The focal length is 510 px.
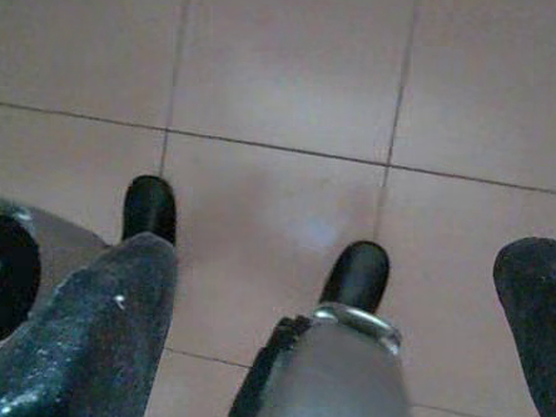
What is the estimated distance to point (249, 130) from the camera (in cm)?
65.6

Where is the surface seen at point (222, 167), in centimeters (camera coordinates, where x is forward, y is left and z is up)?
(66.4, 7.1, 5.4)

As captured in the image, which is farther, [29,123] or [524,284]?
[29,123]

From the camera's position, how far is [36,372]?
6.0 centimetres

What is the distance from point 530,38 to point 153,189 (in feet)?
1.63

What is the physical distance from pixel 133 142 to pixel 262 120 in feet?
0.58

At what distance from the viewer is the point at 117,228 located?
0.69 metres

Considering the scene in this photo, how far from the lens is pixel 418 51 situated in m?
0.62

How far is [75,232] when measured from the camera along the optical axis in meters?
0.41

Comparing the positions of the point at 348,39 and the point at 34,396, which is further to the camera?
the point at 348,39

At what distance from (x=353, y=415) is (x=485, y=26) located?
56.2cm

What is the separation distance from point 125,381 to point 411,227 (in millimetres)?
586

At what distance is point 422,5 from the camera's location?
0.61 m

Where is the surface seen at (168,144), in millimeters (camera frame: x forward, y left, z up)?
(675, 143, 84)

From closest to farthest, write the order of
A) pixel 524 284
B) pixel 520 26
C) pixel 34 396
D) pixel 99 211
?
pixel 34 396 → pixel 524 284 → pixel 520 26 → pixel 99 211

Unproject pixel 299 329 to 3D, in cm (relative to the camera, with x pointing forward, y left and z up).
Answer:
(31.8, -1.4, -7.6)

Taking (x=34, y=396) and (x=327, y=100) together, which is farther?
(x=327, y=100)

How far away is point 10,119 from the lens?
71.2cm

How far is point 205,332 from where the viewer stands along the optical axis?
2.209 ft

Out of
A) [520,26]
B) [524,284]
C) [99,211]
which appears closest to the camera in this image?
[524,284]

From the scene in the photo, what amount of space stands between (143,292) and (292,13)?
0.62 m

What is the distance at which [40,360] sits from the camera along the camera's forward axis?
0.06 metres

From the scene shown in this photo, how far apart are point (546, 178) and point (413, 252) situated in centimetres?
18.1
